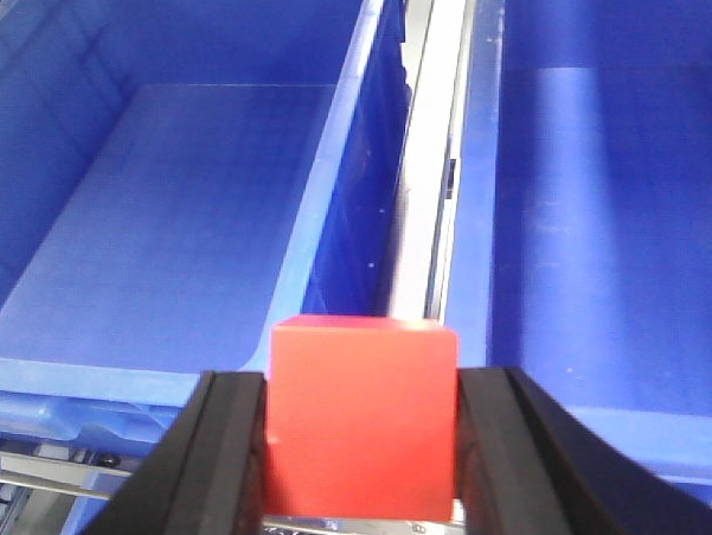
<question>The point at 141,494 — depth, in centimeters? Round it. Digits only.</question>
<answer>8</answer>
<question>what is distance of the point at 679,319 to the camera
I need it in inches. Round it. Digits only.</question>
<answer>16</answer>
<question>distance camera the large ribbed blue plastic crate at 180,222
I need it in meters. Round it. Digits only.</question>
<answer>0.53</answer>
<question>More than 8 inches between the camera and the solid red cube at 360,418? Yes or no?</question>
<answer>No</answer>
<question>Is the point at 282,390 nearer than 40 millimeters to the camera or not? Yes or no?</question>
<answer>No</answer>
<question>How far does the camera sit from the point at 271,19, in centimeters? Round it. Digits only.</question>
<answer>56</answer>
